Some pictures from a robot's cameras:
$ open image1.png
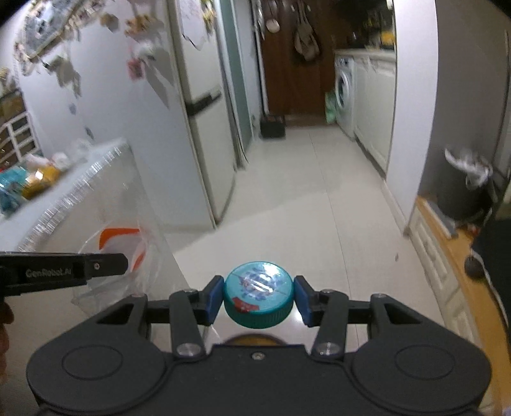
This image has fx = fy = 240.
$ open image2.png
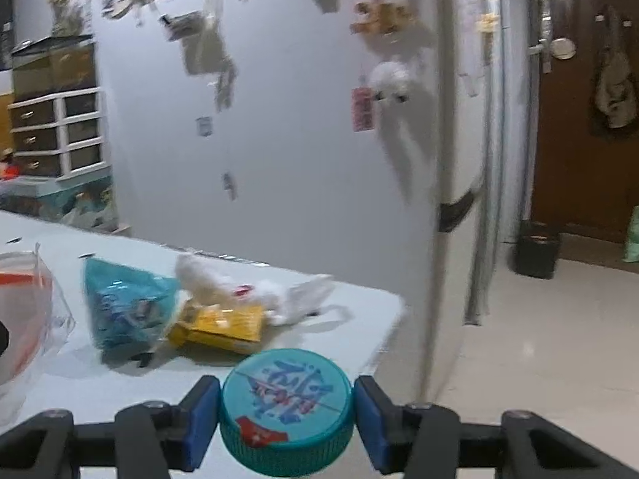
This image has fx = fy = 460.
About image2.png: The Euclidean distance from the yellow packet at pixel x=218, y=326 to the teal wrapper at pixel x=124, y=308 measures 10 cm.
